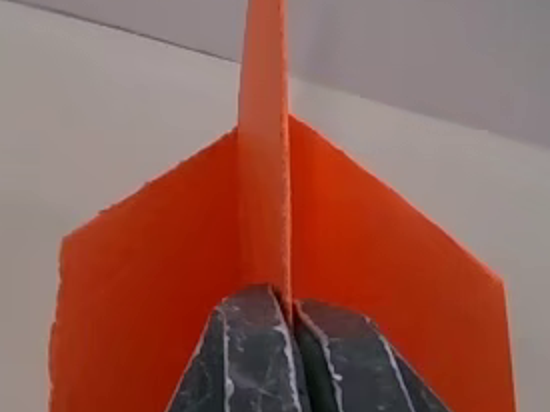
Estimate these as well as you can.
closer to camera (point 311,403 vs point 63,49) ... Point 311,403.
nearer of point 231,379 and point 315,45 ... Point 231,379.
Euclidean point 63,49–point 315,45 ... 8.2 cm.
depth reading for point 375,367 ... 7.5 cm.
